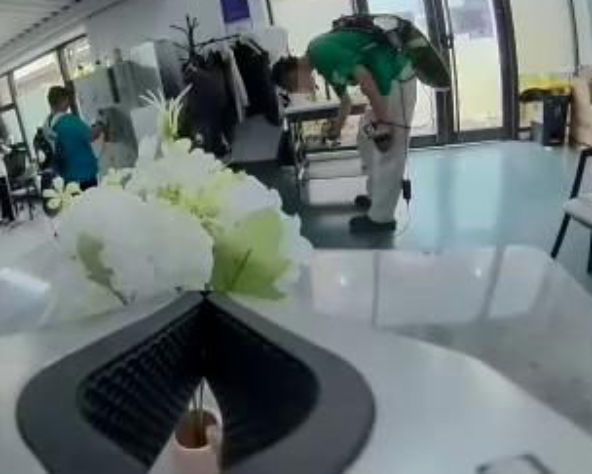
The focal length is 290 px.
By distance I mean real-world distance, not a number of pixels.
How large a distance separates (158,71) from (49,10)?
6.750ft

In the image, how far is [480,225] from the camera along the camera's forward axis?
6.020 feet

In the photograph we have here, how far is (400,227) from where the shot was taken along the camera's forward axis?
1967mm

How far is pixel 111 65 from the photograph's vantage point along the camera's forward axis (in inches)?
90.44

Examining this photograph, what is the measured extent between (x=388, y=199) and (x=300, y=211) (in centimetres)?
69.7

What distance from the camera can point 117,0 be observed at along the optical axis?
89.53 inches

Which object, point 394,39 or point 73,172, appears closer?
point 394,39

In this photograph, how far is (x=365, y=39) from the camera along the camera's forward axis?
4.620 ft

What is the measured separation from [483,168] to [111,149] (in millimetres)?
3752

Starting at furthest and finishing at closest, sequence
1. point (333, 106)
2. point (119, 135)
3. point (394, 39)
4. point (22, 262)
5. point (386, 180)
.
point (119, 135) → point (333, 106) → point (386, 180) → point (394, 39) → point (22, 262)

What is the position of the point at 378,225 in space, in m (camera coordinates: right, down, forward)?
(0.527, -0.063, 1.956)

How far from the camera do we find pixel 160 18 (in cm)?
241.0

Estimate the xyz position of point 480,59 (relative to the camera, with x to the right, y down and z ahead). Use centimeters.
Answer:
(199.9, -163.5, 259.8)

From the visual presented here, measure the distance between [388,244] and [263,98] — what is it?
1.739m

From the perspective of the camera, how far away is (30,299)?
1.460ft

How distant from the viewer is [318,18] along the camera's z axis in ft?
8.469

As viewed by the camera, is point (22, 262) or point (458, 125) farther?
point (458, 125)

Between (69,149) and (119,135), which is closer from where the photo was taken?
(69,149)

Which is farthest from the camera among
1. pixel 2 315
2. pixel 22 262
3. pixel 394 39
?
pixel 394 39

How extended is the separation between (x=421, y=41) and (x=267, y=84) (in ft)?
4.953

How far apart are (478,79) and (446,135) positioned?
2.198 ft

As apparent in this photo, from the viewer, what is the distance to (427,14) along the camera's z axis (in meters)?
2.433

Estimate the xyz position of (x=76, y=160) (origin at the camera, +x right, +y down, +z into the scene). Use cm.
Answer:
(-189.9, -58.6, 206.0)
